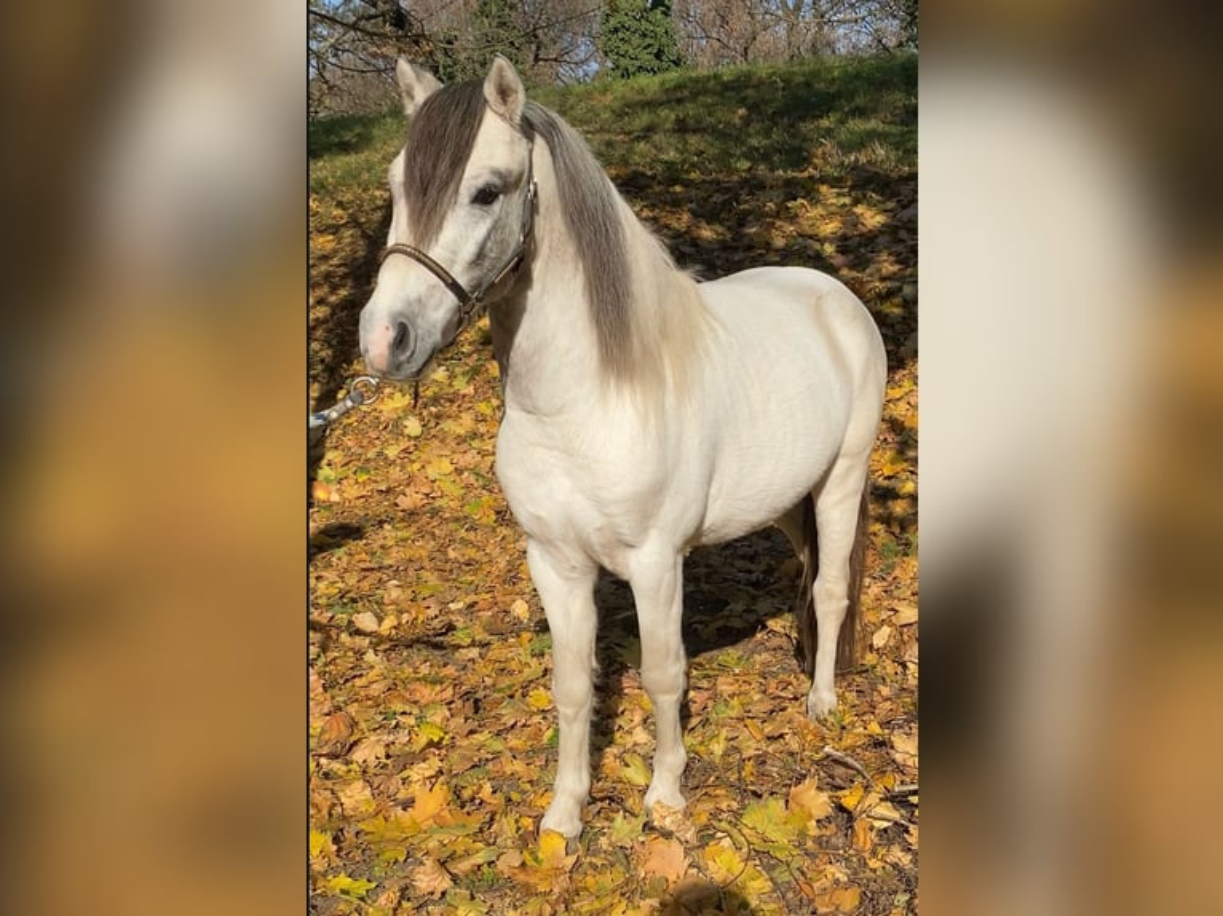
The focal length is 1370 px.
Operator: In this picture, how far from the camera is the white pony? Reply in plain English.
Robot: The camera is 2.37 metres from the white pony.
